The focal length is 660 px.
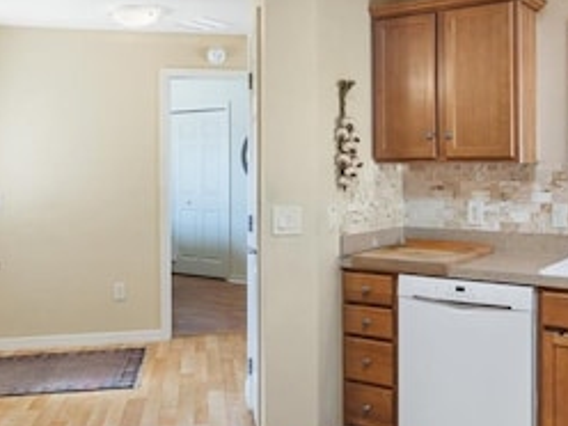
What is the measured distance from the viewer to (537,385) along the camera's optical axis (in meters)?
2.58

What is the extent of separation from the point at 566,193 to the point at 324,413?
1518 millimetres

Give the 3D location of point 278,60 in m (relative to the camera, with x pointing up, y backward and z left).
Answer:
(0.68, -2.90, 0.02)

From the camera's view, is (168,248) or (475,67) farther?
(168,248)

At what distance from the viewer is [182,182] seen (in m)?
8.16

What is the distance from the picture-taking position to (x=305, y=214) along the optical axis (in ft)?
9.70

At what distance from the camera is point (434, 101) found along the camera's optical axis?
3131 mm

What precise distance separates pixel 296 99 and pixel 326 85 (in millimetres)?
176

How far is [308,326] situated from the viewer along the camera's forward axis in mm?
2976

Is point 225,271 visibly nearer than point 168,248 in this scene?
No

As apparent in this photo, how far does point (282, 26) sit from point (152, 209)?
8.22 feet

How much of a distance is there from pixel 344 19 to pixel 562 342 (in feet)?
5.66

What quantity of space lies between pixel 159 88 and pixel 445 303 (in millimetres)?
3051

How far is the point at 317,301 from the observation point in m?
2.98

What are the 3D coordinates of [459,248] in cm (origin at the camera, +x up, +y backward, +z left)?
(-17, -319, -86)

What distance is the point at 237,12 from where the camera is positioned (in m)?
4.33

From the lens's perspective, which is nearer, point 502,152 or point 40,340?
point 502,152

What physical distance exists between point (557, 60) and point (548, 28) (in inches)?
6.4

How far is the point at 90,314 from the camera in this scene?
504 cm

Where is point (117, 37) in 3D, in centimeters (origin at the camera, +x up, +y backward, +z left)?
(132, -495, 123)

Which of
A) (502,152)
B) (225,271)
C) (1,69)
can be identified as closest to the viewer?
(502,152)

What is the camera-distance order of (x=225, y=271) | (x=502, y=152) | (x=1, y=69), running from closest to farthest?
(x=502, y=152), (x=1, y=69), (x=225, y=271)

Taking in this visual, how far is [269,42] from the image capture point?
2.89 m
